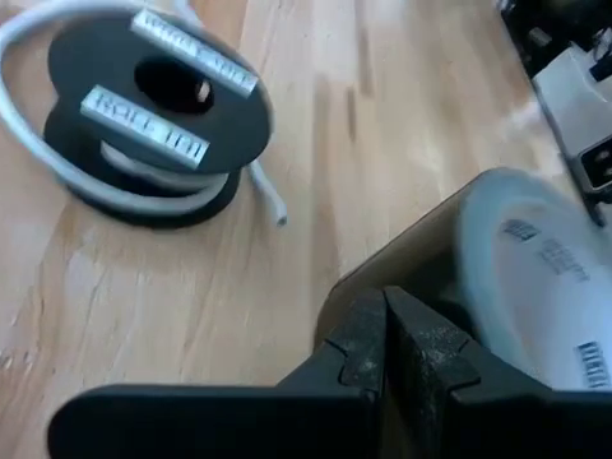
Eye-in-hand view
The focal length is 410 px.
Question: Is the camera closer to the point at (422, 348) than to the point at (3, 408)?
Answer: Yep

Question: How far does the camera sit from the point at (96, 189)?
Answer: The distance from the camera to the point at (96, 189) is 0.141 metres.

Question: Give the depth of the point at (270, 199) relative to the camera.
Answer: The z-distance from the camera to the point at (270, 199) is 0.184 metres.

Question: What depth would a depth sensor at the camera report for the point at (344, 230)?
Answer: The point at (344, 230) sits 0.199 metres from the camera.

Question: The point at (47, 381): more than 0.07 metres from the lens or not?
Answer: Yep

Question: The point at (427, 346) — depth?
Answer: From the lens, the point at (427, 346) is about 0.069 metres away.

